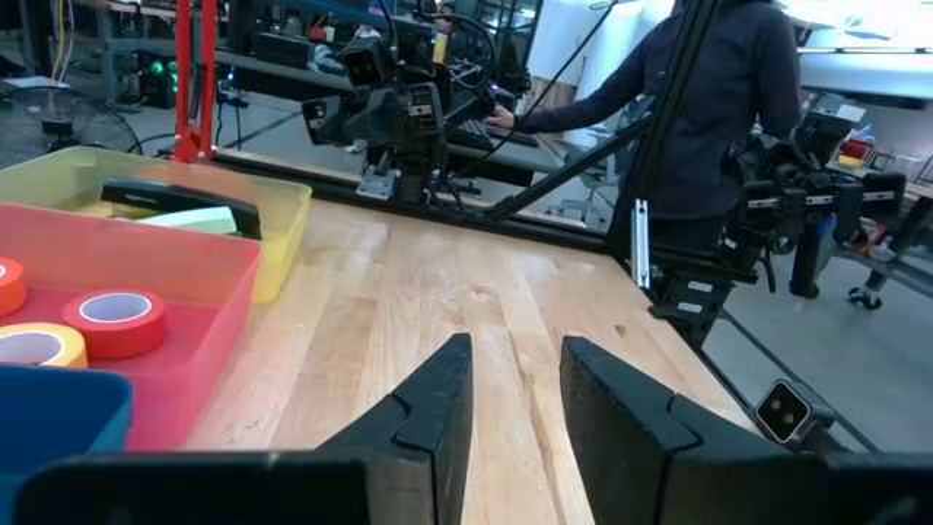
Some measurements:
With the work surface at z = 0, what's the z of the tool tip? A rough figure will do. About 193 mm
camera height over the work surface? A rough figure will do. About 252 mm
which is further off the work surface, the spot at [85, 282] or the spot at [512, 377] The spot at [85, 282]
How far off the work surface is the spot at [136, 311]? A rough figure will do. About 24 mm
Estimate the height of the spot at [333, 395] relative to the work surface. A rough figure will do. About 0 mm
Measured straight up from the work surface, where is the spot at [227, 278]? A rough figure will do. About 51 mm
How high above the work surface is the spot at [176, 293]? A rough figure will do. About 30 mm
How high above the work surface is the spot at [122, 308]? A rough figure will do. About 26 mm
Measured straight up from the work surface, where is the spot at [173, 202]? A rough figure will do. About 64 mm
